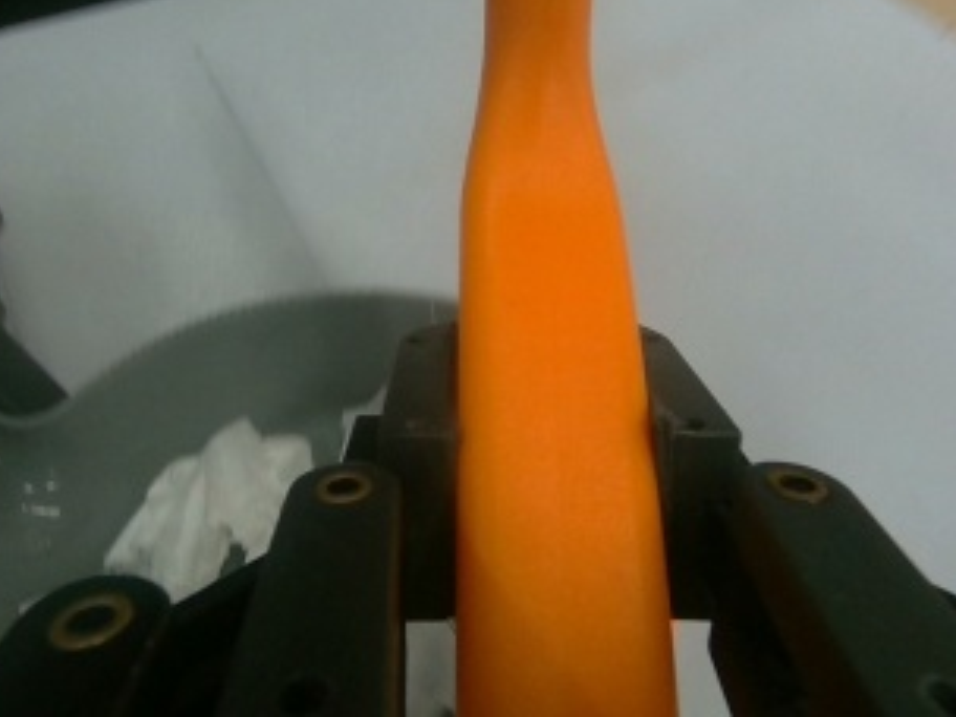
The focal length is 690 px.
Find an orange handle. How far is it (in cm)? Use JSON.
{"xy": [564, 577], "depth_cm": 7.1}
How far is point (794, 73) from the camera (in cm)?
28.5
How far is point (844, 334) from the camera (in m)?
0.214
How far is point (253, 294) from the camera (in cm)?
22.1
